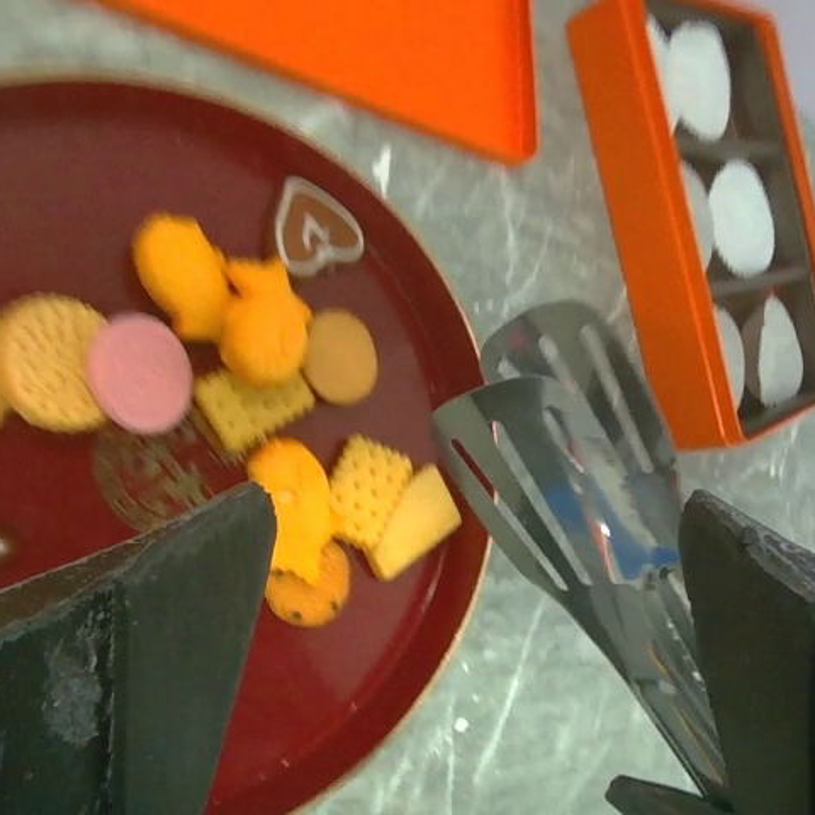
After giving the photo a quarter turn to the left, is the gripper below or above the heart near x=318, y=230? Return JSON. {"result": "above"}
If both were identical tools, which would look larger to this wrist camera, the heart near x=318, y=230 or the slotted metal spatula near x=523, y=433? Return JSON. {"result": "the slotted metal spatula"}
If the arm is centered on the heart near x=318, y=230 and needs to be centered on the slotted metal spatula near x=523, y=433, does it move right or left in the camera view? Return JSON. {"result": "right"}
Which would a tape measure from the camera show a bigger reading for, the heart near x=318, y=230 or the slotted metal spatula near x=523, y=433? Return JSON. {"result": "the heart"}
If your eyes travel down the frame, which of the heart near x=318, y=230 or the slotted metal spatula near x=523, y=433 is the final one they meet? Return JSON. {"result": "the slotted metal spatula"}
